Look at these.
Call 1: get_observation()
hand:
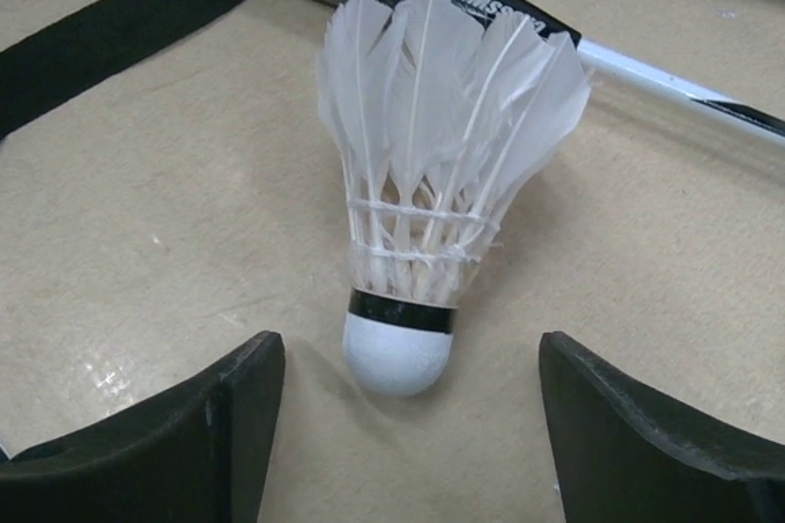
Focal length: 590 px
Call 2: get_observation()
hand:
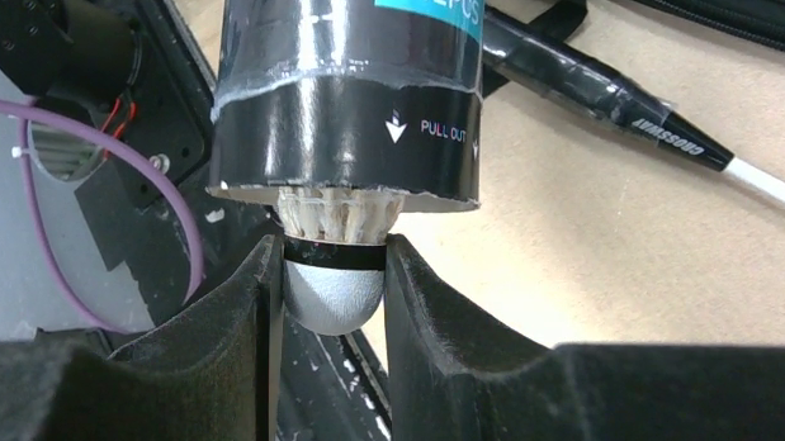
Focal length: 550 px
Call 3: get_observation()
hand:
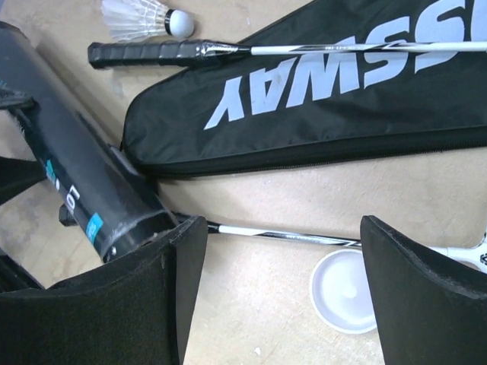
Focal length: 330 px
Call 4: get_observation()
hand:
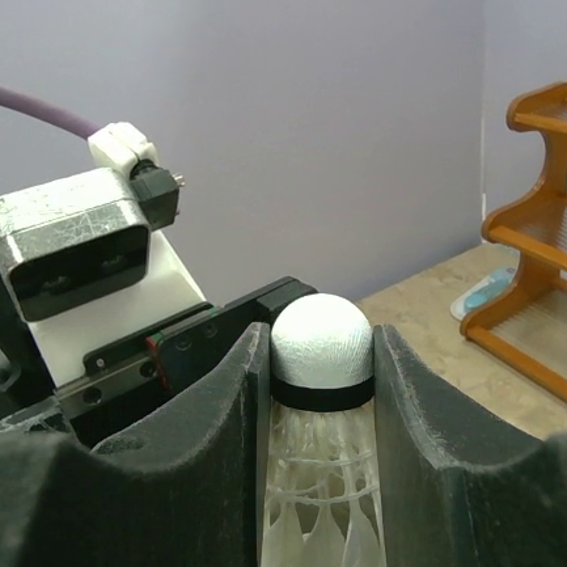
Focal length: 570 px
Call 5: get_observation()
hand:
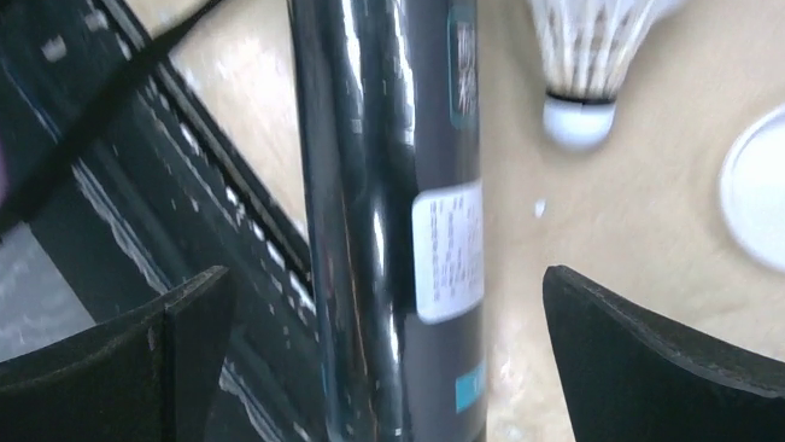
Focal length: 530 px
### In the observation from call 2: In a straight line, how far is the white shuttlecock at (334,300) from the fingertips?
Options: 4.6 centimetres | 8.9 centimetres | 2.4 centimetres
2.4 centimetres

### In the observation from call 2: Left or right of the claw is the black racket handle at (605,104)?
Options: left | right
right

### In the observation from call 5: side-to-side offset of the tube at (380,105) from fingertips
0.3 centimetres to the left.

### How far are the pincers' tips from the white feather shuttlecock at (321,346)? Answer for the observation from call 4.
1.8 centimetres.

